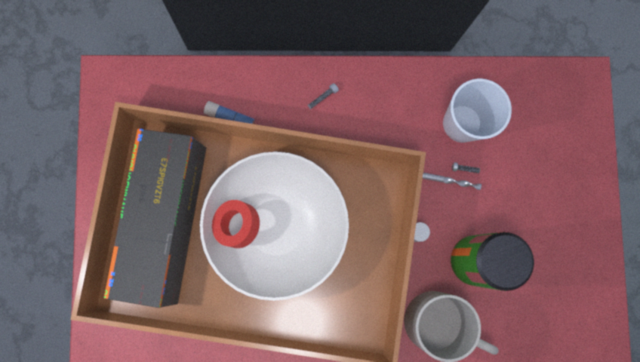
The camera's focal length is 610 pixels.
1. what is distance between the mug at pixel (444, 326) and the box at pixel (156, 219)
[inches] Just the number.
15.3
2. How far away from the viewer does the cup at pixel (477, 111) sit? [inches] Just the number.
32.1
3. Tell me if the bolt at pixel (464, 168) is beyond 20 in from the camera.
yes
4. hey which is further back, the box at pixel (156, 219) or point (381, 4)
point (381, 4)
